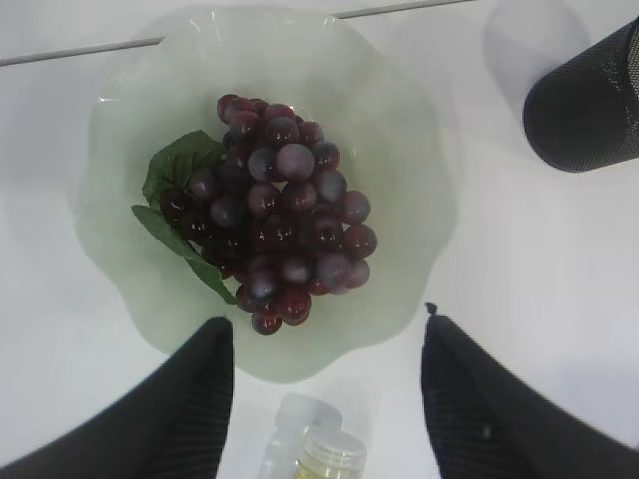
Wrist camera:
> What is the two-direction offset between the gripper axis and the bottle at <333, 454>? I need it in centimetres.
right: 0.5 centimetres, down: 15.6 centimetres
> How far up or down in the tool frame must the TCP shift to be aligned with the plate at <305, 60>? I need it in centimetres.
up: 5.7 centimetres
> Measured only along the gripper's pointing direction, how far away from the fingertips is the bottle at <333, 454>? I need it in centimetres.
11.9 centimetres
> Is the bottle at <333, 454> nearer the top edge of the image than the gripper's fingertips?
no
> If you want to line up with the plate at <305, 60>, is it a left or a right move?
left
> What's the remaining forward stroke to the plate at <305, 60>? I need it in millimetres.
226 millimetres
